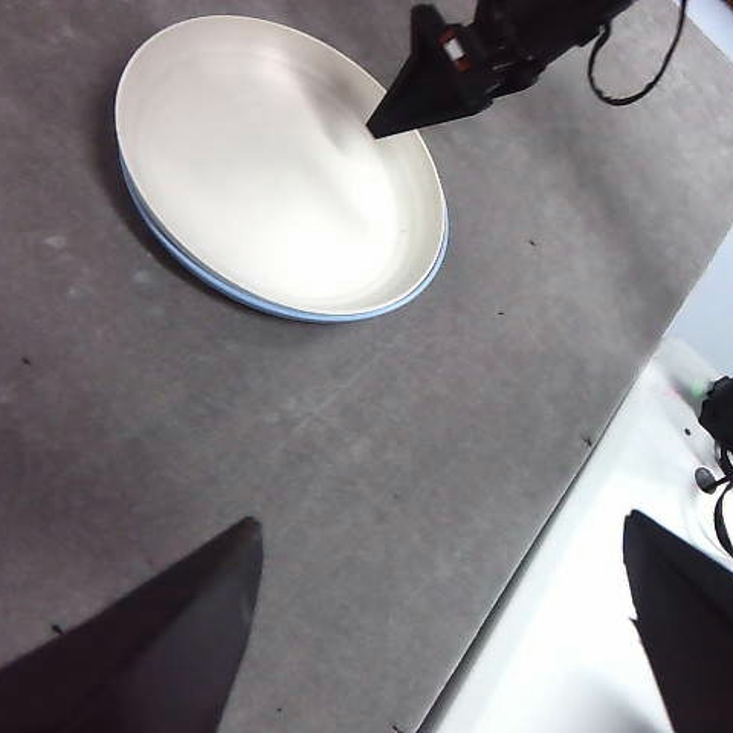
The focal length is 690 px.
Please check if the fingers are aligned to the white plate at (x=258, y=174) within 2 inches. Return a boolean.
False

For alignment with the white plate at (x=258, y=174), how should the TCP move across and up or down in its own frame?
Left 4.6 inches, up 1.3 inches

